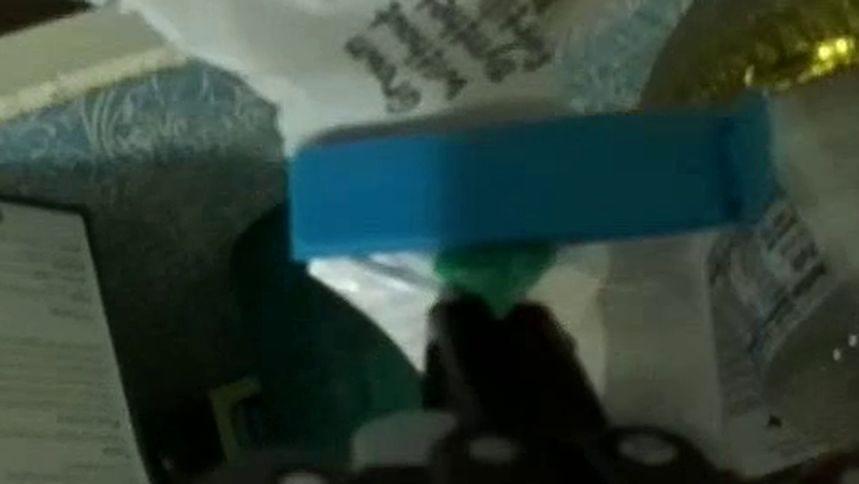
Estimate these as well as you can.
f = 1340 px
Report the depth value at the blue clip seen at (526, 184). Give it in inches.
6.0 in
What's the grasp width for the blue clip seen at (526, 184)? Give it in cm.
1.4 cm
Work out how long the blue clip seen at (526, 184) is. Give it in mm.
54 mm
